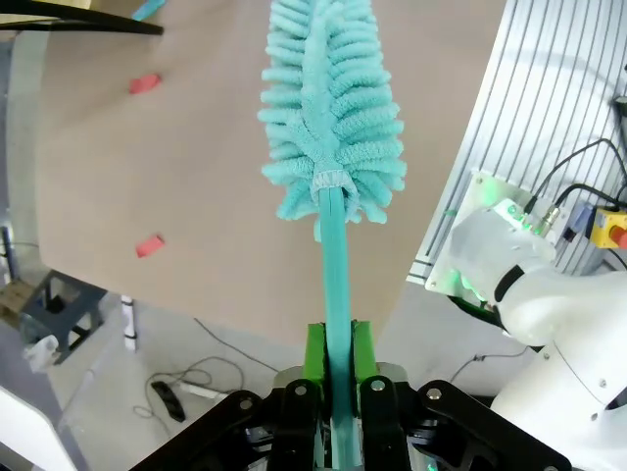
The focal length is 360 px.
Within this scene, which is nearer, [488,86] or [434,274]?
[488,86]

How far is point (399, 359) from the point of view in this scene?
1.692 meters

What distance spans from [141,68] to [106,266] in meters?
0.307

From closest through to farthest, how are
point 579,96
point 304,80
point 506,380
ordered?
point 304,80 → point 579,96 → point 506,380

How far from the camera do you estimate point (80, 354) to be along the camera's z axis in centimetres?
179.7

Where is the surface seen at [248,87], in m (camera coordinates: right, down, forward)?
(-0.081, -0.181, 0.387)

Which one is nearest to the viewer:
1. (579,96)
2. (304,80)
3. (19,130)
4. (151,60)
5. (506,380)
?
(304,80)

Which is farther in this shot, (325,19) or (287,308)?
(287,308)

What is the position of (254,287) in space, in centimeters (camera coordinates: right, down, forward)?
(-8.9, 6.5, 50.1)

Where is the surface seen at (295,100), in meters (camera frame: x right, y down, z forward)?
(-0.009, -0.060, 0.143)

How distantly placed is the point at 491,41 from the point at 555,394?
0.405 metres

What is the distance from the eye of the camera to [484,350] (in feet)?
5.473

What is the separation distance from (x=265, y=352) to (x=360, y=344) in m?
1.665

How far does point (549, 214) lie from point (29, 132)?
1.993 meters

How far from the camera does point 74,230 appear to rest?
0.472m

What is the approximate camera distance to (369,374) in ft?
0.364

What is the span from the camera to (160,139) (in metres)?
0.414

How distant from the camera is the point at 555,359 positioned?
11.62 inches

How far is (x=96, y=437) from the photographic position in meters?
2.224

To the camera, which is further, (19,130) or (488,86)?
(19,130)

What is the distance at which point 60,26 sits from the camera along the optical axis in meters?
0.338

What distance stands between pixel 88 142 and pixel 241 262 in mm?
282

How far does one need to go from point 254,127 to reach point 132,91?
172 millimetres
